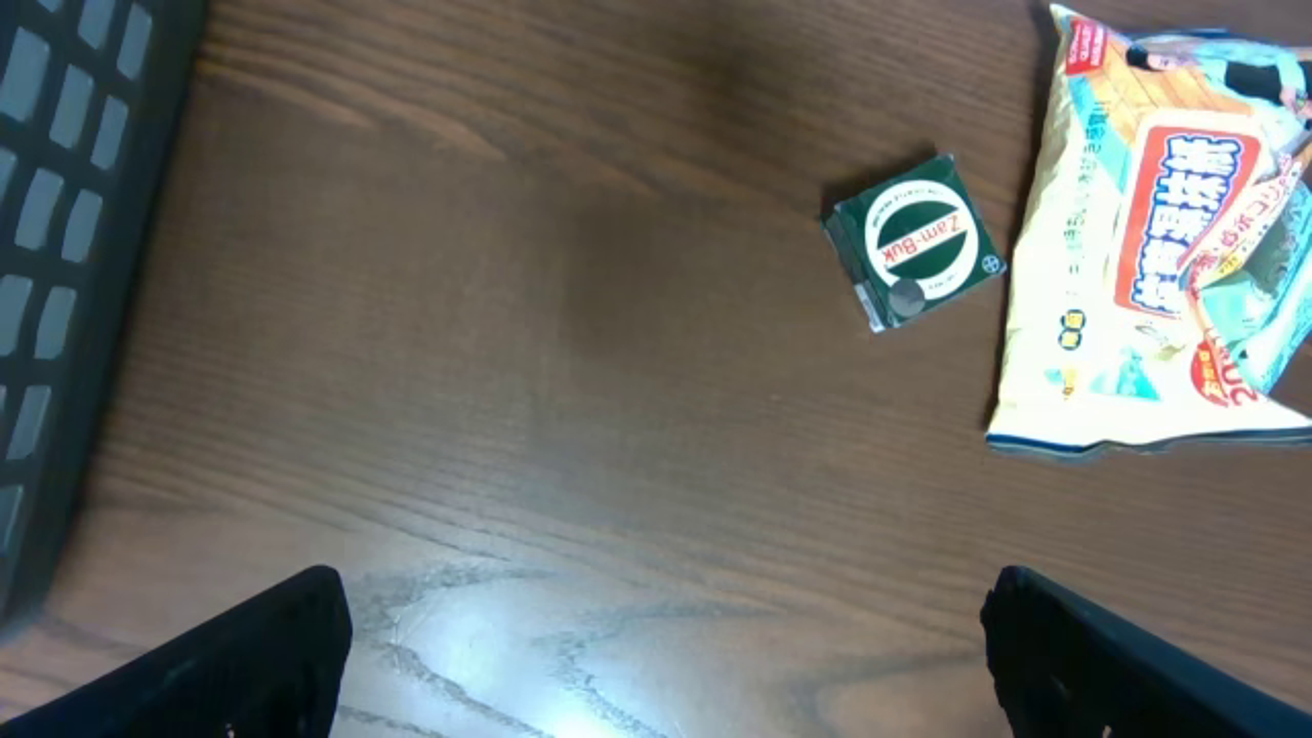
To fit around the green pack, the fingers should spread 6.5 centimeters.
